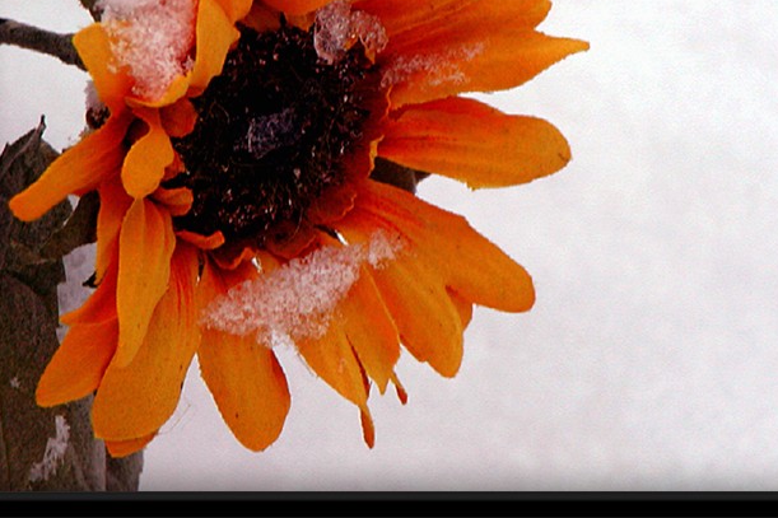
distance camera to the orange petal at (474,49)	343 mm
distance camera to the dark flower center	345 mm
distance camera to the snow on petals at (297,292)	351 mm
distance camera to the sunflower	351 mm
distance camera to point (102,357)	333 mm
